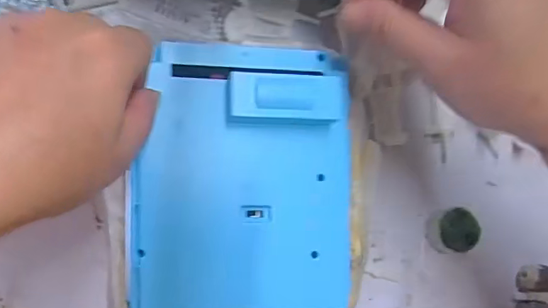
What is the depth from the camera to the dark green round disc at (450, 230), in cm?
34.6
